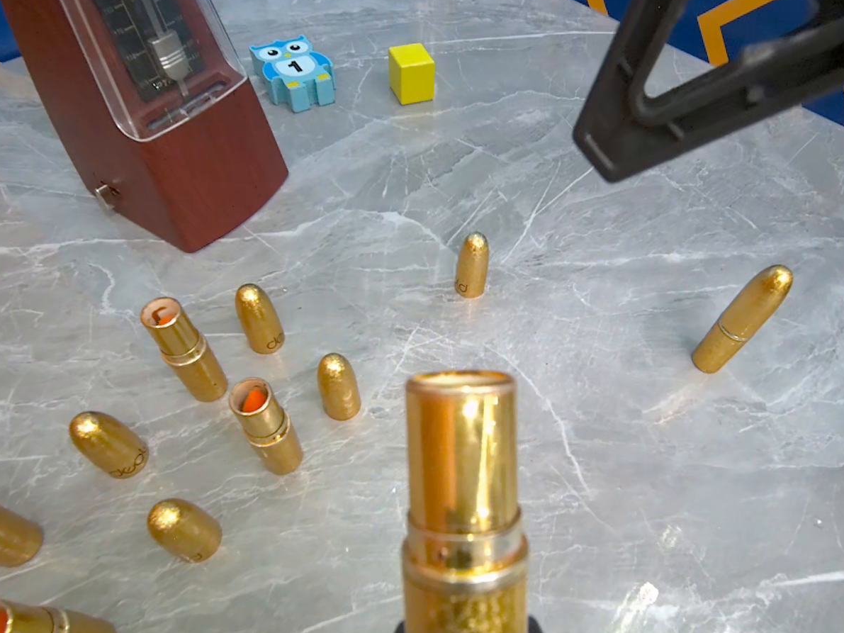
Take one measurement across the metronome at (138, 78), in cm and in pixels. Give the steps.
Actual size ~ 11.1 cm
Edge pixels: (51, 122), (226, 36)
Apparent size = sqrt((226 - 51)**2 + (122 - 36)**2) = 195 px
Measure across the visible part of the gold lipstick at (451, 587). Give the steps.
Actual size ~ 1.7 cm
Edge pixels: (404, 587), (526, 587)
Apparent size = 526 - 404 = 122 px
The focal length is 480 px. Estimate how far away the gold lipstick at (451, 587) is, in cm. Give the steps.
Depth = focal length * actual size / apparent size = 480 * 1.7 / 122 = 6.7 cm
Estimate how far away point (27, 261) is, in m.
0.284
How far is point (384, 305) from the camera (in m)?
0.291
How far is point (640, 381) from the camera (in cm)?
28.0
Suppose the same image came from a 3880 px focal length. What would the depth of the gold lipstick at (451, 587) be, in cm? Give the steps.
Depth = focal length * actual size / apparent size = 3880 * 1.7 / 122 = 54.1 cm
